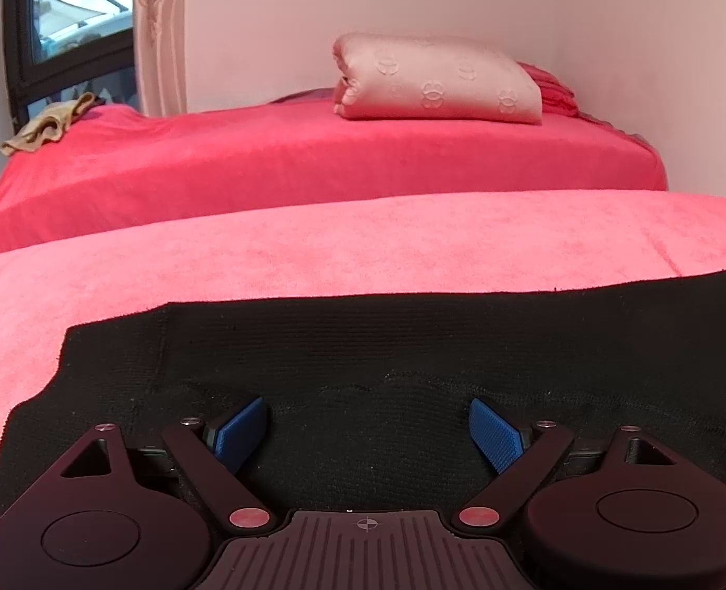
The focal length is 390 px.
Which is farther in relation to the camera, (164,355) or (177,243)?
(177,243)

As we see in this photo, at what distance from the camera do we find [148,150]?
2.342ft

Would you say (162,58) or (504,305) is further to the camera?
(162,58)

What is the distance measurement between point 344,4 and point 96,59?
39.56 inches

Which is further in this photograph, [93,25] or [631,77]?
[93,25]

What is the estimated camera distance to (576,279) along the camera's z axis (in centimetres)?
24.0

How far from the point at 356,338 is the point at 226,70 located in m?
1.334

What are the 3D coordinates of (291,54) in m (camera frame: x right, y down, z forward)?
(-0.244, -0.834, 1.147)

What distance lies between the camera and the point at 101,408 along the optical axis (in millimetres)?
128

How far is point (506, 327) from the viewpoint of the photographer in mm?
182

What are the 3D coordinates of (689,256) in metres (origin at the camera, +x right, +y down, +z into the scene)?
(0.307, -0.039, 0.268)

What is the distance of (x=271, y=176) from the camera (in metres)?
0.704

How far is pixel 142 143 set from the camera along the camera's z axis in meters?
0.770

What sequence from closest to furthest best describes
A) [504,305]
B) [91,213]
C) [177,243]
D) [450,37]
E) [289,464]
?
[289,464], [504,305], [177,243], [91,213], [450,37]

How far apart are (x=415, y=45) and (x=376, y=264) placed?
2.569 feet

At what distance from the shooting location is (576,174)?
0.808m

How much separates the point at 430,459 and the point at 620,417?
0.278ft

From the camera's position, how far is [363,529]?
0.193ft

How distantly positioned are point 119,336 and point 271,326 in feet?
0.281

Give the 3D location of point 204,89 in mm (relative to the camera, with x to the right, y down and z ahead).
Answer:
(-555, -731, 1157)

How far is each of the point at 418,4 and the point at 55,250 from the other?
1373 millimetres

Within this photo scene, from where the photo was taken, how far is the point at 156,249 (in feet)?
0.915

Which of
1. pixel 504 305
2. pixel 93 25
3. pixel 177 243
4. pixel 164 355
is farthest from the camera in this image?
pixel 93 25
